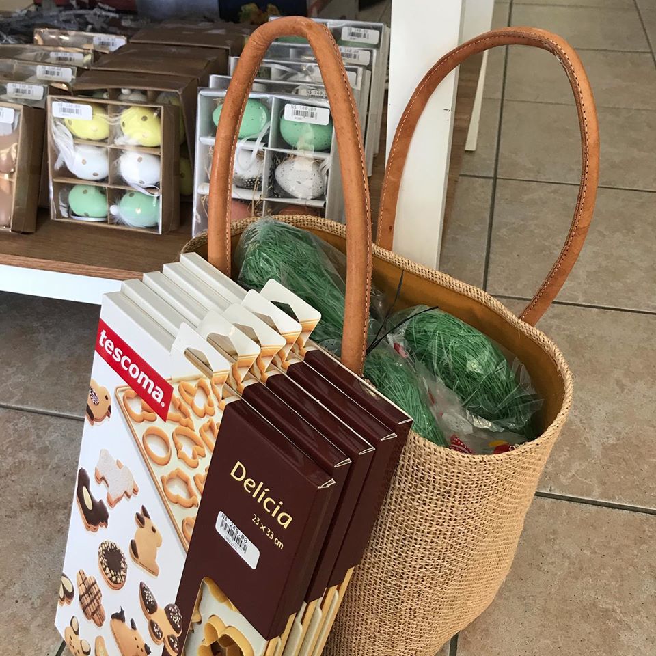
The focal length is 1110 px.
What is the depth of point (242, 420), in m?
0.888
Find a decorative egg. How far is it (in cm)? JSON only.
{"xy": [307, 134], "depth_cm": 123.9}
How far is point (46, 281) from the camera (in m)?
1.296
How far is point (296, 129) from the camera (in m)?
1.237
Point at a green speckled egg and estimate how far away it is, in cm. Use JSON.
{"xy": [249, 118], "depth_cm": 123.8}
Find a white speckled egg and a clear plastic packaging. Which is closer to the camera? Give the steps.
White speckled egg: pixel (301, 178), depth ≈ 125.4 cm
Clear plastic packaging: pixel (301, 271), depth ≈ 108.1 cm
Depths: 108.1 < 125.4
Closer: clear plastic packaging
